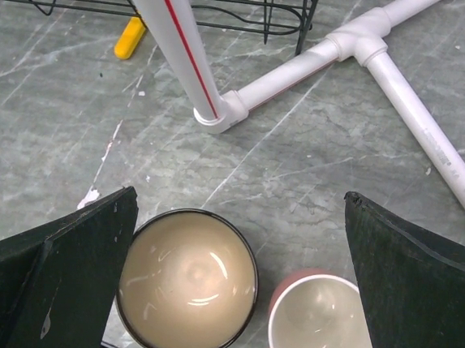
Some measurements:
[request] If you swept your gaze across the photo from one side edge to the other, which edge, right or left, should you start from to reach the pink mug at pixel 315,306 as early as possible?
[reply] Right.
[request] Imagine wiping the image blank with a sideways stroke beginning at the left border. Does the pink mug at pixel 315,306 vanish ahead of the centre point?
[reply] No.
